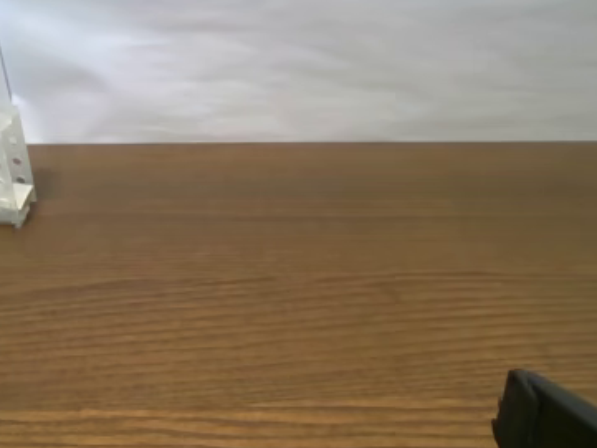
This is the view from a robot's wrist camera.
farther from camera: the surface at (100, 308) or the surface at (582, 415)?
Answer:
The surface at (100, 308)
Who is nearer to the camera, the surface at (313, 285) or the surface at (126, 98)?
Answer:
The surface at (313, 285)
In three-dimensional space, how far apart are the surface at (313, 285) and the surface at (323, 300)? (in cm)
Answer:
1.9 cm
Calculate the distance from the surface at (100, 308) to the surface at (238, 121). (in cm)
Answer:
31.6 cm
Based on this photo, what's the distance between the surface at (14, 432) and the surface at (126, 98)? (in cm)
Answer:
39.8 cm
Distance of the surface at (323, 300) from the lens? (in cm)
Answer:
39.9 cm
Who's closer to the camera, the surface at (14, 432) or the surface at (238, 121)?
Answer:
The surface at (14, 432)
